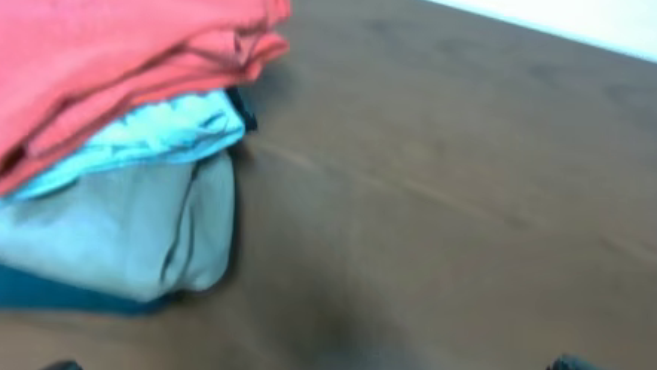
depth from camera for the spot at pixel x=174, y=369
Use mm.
Close to 290 mm.
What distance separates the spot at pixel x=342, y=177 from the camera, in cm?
Roughly 41.6 cm from the viewpoint.
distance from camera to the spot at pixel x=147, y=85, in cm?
About 27.6 cm.
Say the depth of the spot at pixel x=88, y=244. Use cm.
23.7 cm, roughly.
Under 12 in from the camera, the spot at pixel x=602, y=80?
no
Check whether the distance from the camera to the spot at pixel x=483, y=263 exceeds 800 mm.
no
